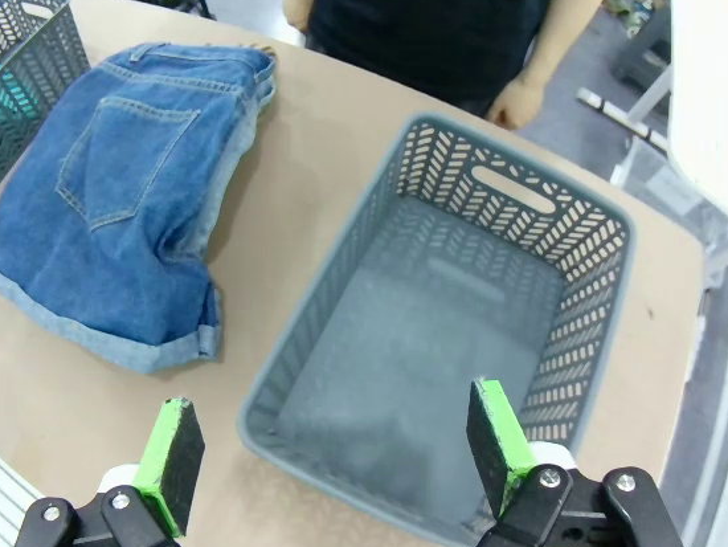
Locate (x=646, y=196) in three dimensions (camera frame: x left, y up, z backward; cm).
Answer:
(-109.6, 30.0, -162.8)

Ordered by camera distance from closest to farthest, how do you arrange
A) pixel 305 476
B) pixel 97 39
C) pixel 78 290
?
pixel 305 476 < pixel 78 290 < pixel 97 39

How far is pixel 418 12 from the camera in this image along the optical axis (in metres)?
0.587

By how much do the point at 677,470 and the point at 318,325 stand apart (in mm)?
1542

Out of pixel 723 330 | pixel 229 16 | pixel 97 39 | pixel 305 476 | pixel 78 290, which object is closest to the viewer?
pixel 305 476

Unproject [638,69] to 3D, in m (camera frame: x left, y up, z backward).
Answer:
(-1.271, 0.945, -1.830)

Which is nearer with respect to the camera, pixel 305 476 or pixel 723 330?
pixel 305 476

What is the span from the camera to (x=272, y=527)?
37.6cm

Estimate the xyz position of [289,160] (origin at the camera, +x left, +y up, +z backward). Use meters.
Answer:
(0.081, 0.122, -0.508)

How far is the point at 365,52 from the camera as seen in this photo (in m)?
0.683

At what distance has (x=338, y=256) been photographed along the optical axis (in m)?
0.355

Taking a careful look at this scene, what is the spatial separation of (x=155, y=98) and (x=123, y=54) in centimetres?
9.9

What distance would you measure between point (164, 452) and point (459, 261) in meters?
0.406

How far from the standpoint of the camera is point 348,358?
433mm

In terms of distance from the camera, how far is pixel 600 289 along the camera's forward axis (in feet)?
1.274

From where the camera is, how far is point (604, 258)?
40.5 centimetres

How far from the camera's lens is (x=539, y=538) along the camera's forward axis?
0.078 meters

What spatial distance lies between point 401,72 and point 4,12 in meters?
0.630

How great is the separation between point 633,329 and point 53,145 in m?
0.631

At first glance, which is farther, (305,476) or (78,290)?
(78,290)

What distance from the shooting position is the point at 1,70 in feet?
1.264

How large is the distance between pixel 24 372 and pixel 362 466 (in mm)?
352
